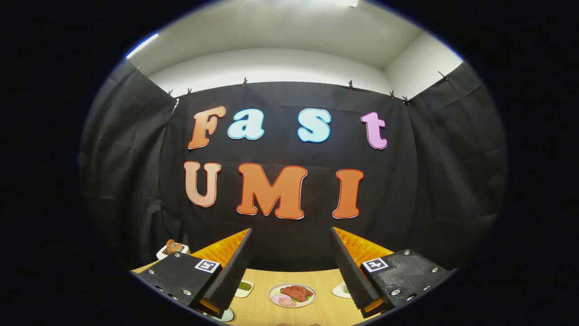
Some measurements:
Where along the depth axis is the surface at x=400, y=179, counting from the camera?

28.5 inches

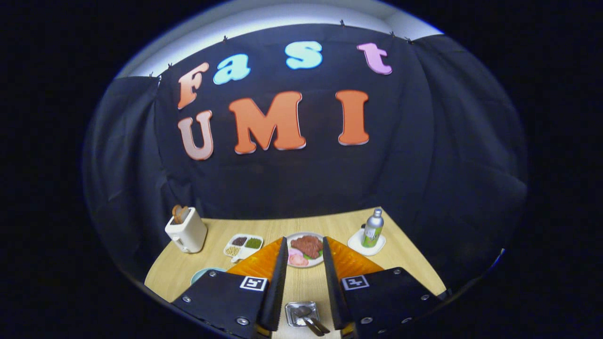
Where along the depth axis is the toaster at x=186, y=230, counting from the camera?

17.3 inches

